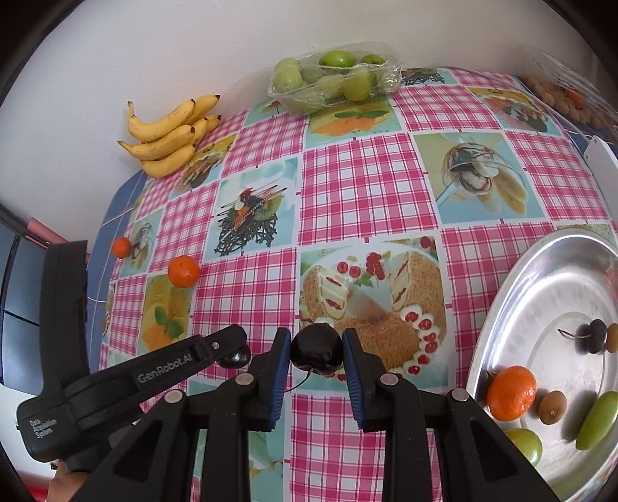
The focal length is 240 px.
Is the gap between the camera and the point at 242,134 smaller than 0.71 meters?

Yes

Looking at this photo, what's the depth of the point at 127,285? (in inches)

12.2

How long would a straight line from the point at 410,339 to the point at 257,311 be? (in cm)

12.9

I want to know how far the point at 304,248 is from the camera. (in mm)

208

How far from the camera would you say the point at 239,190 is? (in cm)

27.1

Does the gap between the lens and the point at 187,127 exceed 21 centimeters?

Yes

